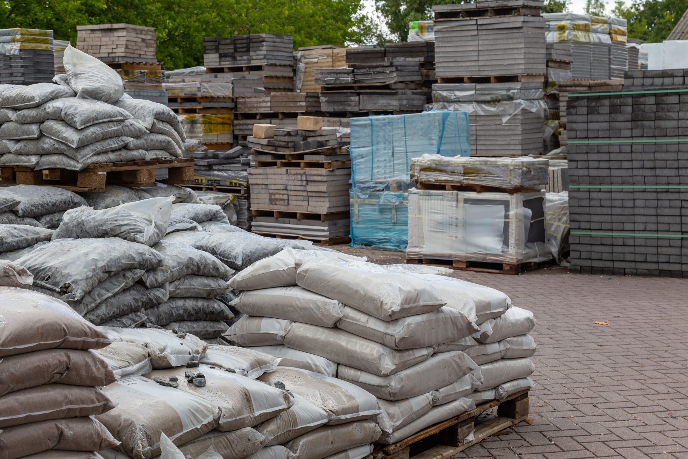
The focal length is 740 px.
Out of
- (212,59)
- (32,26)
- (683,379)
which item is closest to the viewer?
(683,379)

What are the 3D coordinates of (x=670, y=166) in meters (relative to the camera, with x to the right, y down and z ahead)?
(4.63, -0.89, 10.43)

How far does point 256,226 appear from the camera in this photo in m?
14.4

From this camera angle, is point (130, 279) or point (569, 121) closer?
point (130, 279)

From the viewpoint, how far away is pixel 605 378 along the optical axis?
21.0 feet

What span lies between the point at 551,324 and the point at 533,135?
6763mm

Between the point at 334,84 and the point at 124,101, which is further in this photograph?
the point at 334,84

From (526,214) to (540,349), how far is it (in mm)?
3815

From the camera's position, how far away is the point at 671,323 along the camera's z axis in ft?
26.9

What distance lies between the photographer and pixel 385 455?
14.6ft

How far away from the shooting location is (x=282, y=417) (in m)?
3.85

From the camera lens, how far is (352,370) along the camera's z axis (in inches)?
179

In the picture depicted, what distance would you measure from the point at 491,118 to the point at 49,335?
12.0m

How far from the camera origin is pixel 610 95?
35.2 ft

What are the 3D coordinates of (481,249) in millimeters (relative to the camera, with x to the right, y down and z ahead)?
(2064, 303, 11055)

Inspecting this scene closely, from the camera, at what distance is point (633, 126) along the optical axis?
10562 mm

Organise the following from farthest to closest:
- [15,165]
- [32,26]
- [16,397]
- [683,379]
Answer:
1. [32,26]
2. [15,165]
3. [683,379]
4. [16,397]

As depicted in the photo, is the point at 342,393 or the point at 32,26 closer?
the point at 342,393

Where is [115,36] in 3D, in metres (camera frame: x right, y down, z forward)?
(-4.45, -3.76, 14.35)

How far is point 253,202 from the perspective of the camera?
14344 mm

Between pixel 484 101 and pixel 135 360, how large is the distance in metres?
11.3

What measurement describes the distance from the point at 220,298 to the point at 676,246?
7.35 metres

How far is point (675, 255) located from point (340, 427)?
802cm
